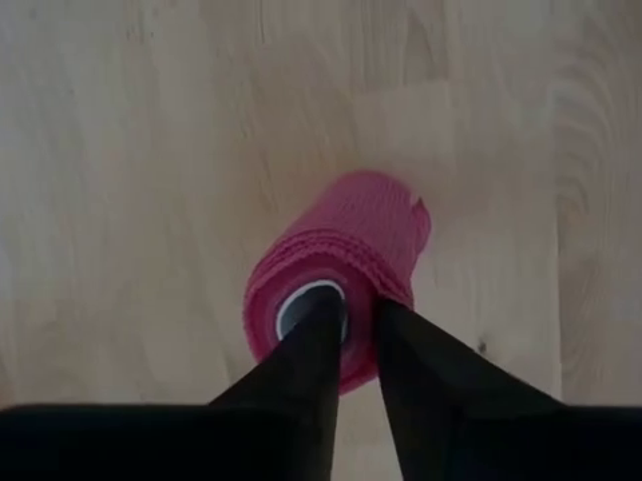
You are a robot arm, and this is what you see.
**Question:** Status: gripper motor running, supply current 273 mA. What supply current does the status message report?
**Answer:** The status message reports a supply current of 273 mA.

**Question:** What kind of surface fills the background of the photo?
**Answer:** A light wooden surface

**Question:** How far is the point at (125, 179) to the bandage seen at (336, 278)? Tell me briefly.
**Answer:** Somewhere around 0.156 metres.

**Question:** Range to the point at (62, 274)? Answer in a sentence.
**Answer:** I'd say 0.231 metres.

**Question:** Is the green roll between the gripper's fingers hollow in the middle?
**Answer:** The roll is pink, not green; its middle is hollow.

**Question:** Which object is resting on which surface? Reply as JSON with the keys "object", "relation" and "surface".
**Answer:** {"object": "roll", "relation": "on", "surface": "wooden surface"}

